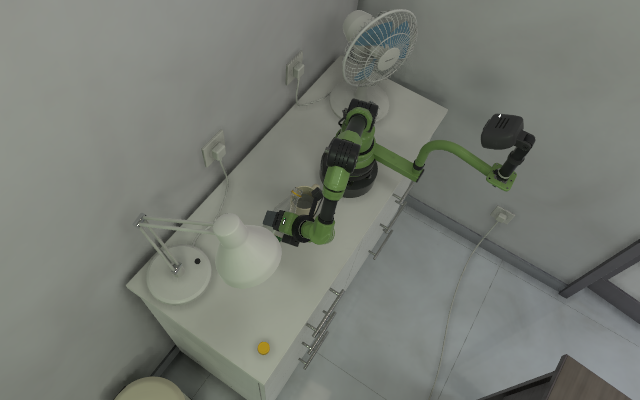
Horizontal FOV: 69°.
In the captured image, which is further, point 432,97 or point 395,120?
point 432,97

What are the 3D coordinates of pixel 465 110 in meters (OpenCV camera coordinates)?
(0.544, -0.335, 1.728)

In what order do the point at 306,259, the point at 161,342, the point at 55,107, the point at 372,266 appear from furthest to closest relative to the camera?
the point at 372,266 > the point at 161,342 > the point at 306,259 > the point at 55,107

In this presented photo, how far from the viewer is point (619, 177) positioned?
1.570 m

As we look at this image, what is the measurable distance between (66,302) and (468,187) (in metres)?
1.592

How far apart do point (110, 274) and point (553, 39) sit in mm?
1391

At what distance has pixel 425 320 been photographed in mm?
2062

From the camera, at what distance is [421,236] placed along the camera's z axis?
2.277m

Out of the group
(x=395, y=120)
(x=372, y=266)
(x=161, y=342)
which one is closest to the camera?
(x=395, y=120)

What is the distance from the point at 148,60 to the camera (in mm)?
873

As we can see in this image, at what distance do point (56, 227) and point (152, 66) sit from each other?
0.362m

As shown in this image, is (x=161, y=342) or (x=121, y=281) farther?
(x=161, y=342)

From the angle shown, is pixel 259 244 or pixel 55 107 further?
pixel 259 244

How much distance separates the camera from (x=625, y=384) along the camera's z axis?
199.2 cm

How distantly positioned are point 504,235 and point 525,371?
0.591 m

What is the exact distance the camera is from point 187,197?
1292mm

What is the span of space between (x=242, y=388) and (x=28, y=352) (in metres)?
0.760

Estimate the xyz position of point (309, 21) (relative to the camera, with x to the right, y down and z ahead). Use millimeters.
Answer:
(-31, -535, 1385)

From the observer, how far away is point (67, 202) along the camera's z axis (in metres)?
0.882

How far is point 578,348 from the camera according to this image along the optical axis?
2.056 metres

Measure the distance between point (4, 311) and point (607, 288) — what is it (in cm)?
229.4

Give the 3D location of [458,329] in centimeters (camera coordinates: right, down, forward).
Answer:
(61.5, 57.5, 205.3)

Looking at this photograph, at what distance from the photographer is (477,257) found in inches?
88.35
